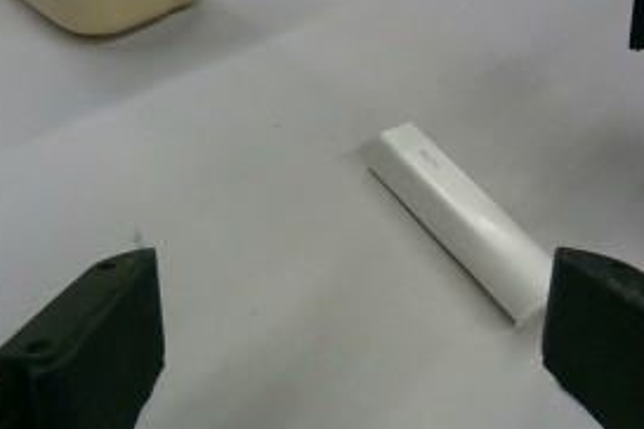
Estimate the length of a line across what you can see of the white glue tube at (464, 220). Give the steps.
Actual size: about 2.3 cm
Opposite edges: (442, 241), (487, 199)
Apparent size = sqrt((487 - 442)^2 + (241 - 199)^2) = 62 px
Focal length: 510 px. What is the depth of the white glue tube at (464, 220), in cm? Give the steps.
Distance = focal length * actual size / apparent size = 510 * 2.3 / 62 = 18.9 cm
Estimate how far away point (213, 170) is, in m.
0.202
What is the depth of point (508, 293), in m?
0.179
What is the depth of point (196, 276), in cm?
17.3
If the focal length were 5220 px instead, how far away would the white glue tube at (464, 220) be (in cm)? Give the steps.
Distance = focal length * actual size / apparent size = 5220 * 2.3 / 62 = 193.6 cm
